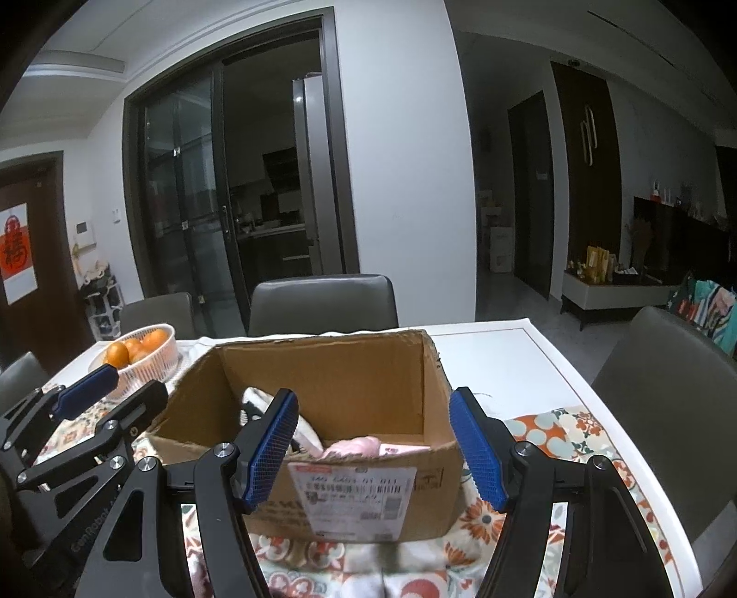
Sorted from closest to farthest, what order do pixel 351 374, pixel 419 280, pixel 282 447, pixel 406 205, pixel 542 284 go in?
pixel 282 447
pixel 351 374
pixel 406 205
pixel 419 280
pixel 542 284

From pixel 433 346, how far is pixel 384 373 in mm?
68

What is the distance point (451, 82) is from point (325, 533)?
157.3 centimetres

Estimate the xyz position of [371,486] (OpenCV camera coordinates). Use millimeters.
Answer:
(1, 111, 144)

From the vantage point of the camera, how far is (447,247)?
1.331m

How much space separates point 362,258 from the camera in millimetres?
1385

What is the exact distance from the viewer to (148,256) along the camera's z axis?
60.73 inches

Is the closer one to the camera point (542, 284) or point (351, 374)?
point (351, 374)

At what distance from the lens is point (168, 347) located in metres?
0.494

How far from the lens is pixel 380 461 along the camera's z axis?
5.27 inches

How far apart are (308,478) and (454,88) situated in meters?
1.510

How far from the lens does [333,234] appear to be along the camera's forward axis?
1470 mm

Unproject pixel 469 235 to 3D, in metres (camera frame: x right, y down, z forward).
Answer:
(0.486, -0.314, 1.300)

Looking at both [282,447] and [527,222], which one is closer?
[282,447]

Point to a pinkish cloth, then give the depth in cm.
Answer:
(354, 447), 21.9 cm

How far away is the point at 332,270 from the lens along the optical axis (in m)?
1.573

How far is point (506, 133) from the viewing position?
277.2 centimetres

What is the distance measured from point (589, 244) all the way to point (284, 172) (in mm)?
3410
